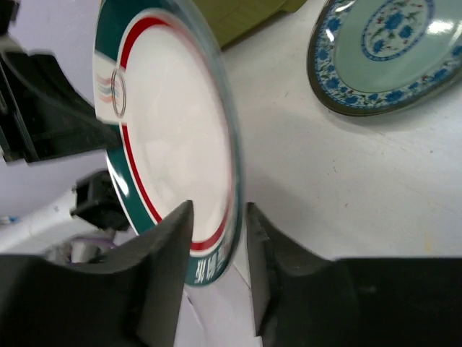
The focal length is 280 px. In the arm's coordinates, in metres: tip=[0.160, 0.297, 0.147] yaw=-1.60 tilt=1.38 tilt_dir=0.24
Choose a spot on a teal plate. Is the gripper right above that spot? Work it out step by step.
Teal plate: pixel (156, 50)
Where the gripper would land: (359, 233)
Error right in the picture: about -0.025 m
Error up in the picture: about 0.107 m
Picture right, in the arm's axes = (cos(yaw), sin(yaw)) = (cos(-1.60), sin(-1.60)) = (-0.029, -1.000)
Picture up, in the arm's axes = (-sin(yaw), cos(yaw)) = (1.000, -0.029)
Move = error right * picture right + error up * picture up = -0.025 * (-0.029, -1.000) + 0.107 * (1.000, -0.029) = (0.108, 0.022) m
Target = tip + move = (0.160, 0.297) + (0.108, 0.022) = (0.268, 0.319) m
Distance to move = sqrt(0.108^2 + 0.022^2) = 0.110 m
Lined up (within 0.02 m)? 0.110 >= 0.02, so no
